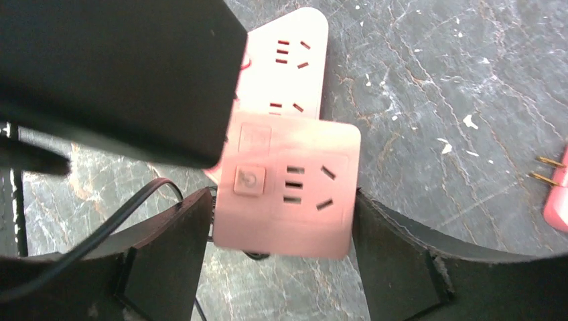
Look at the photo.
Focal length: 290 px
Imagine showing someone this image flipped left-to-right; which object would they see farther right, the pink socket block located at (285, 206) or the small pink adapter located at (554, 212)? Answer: The pink socket block.
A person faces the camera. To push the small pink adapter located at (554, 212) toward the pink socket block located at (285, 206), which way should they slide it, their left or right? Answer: Right.
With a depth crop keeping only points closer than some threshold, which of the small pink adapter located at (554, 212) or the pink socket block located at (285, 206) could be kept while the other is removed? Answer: The pink socket block.
